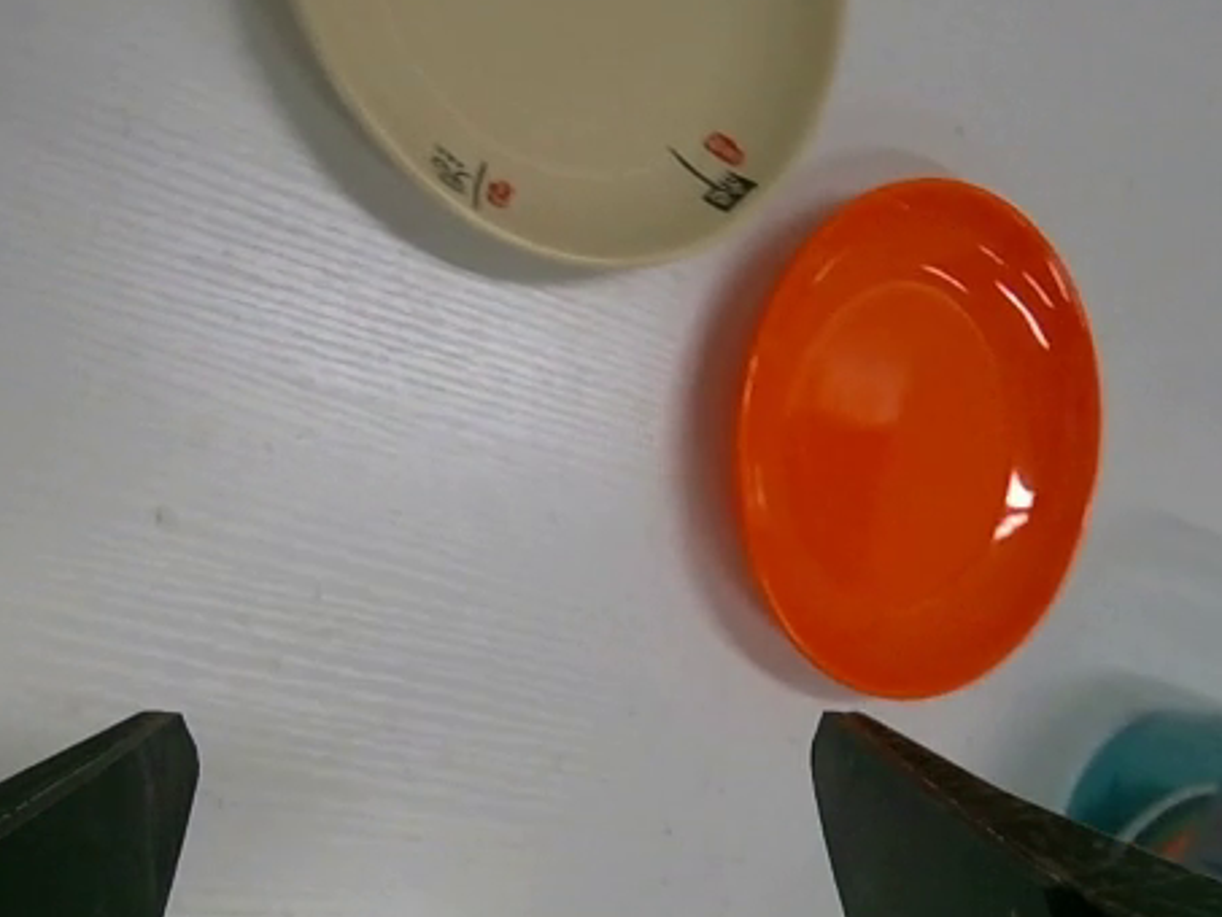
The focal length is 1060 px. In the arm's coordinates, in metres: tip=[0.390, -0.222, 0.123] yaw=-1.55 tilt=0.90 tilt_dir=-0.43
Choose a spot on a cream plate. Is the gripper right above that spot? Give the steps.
Cream plate: pixel (600, 106)
Spot straight below the gripper: (290, 647)
Error right in the picture ≈ 0.077 m
Error up in the picture ≈ 0.127 m
Picture right, in the arm's axes = (cos(yaw), sin(yaw)) = (cos(-1.55), sin(-1.55)) = (0.021, -1.000)
Picture up, in the arm's axes = (-sin(yaw), cos(yaw)) = (1.000, 0.021)
Move = error right * picture right + error up * picture up = 0.077 * (0.021, -1.000) + 0.127 * (1.000, 0.021) = (0.129, -0.074) m
Target = tip + move = (0.390, -0.222) + (0.129, -0.074) = (0.519, -0.296) m
Length of the move = sqrt(0.129^2 + (-0.074)^2) = 0.149 m
Lined up (within 0.02 m)? 0.149 >= 0.02, so no
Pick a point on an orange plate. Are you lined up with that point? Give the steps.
Orange plate: pixel (918, 430)
Spot straight below the gripper: (290, 647)
Error right in the picture ≈ 0.190 m
Error up in the picture ≈ 0.053 m
Picture right, in the arm's axes = (cos(yaw), sin(yaw)) = (cos(-1.55), sin(-1.55)) = (0.021, -1.000)
Picture up, in the arm's axes = (-sin(yaw), cos(yaw)) = (1.000, 0.021)
Move = error right * picture right + error up * picture up = 0.190 * (0.021, -1.000) + 0.053 * (1.000, 0.021) = (0.057, -0.189) m
Target = tip + move = (0.390, -0.222) + (0.057, -0.189) = (0.447, -0.411) m
Length of the move = sqrt(0.057^2 + (-0.189)^2) = 0.197 m
Lined up (within 0.02 m)? 0.197 >= 0.02, so no
